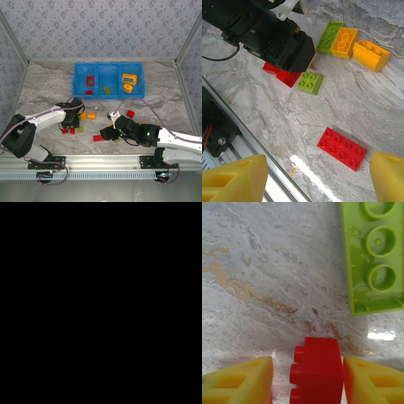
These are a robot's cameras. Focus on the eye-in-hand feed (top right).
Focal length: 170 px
Is the flat red brick located at column 342, row 149 on the left or right of the gripper as seen in the photo?
Right

Tell me the distance from the viewpoint to the flat red brick located at column 342, row 149. A rough figure will do.
234 millimeters

